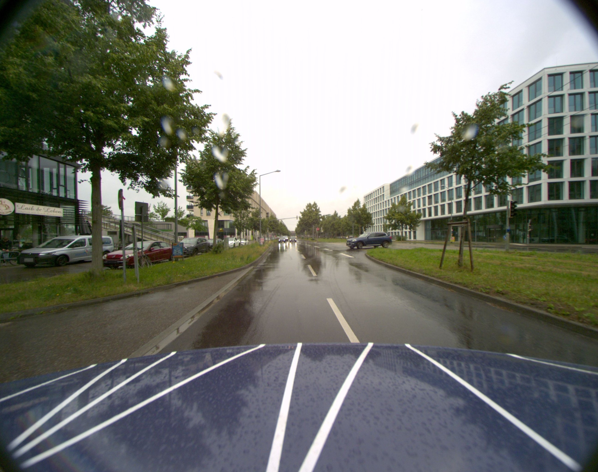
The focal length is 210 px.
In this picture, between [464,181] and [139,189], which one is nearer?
[464,181]

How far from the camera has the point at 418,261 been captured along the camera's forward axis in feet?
38.4

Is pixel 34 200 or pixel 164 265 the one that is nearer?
pixel 164 265

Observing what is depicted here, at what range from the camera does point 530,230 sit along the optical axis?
3339cm

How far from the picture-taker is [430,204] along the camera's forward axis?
62.2 m

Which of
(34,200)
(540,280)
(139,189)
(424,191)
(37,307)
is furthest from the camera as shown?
(424,191)

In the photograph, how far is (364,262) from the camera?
12.7 meters

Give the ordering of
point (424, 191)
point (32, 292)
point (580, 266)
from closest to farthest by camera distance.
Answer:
point (32, 292), point (580, 266), point (424, 191)

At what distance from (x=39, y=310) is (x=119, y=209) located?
9.67 feet

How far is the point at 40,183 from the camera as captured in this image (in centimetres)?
1627

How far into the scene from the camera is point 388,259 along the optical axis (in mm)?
11835

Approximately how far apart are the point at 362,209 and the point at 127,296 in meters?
50.7

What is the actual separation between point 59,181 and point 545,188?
61426 millimetres

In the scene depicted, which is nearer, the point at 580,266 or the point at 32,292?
the point at 32,292

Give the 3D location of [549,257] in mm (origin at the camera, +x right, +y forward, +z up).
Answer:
(15010, 12653, -1145)

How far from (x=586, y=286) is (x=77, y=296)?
44.8 feet

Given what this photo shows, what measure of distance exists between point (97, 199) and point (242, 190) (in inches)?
402

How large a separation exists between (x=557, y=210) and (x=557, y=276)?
4709 centimetres

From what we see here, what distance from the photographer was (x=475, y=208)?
4663cm

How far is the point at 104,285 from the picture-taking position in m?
6.73

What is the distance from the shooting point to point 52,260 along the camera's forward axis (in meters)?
11.7

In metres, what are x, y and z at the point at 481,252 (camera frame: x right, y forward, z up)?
(14.15, 16.42, -1.08)

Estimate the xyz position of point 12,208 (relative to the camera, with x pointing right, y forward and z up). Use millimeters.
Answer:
(-19246, 14057, 2004)
